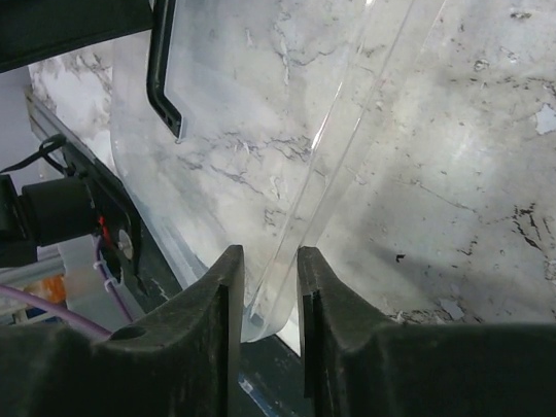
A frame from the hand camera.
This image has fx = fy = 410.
**Question:** Is the spot at (x=54, y=77) farther from the camera than the spot at (x=525, y=20), or is it the other way around?
(A) the spot at (x=525, y=20)
(B) the spot at (x=54, y=77)
**Answer:** (B)

**Question:** Hey, which is nearer the camera, the spot at (x=99, y=152) or the spot at (x=493, y=271)?
(A) the spot at (x=493, y=271)
(B) the spot at (x=99, y=152)
**Answer:** (A)

**Question:** Give the 3D distance separating the spot at (x=54, y=77) and the spot at (x=493, y=271).
(A) 1.047 m
(B) 2.226 m
(C) 0.493 m
(D) 4.732 m
**Answer:** (C)

**Question:** Answer this for the image: the spot at (x=490, y=10) closer to the camera than the spot at (x=169, y=90)?
(A) Yes
(B) No
**Answer:** (A)

**Question:** 0.077 m — is the spot at (x=132, y=393) closer than that to the camera?
(A) No
(B) Yes
**Answer:** (B)

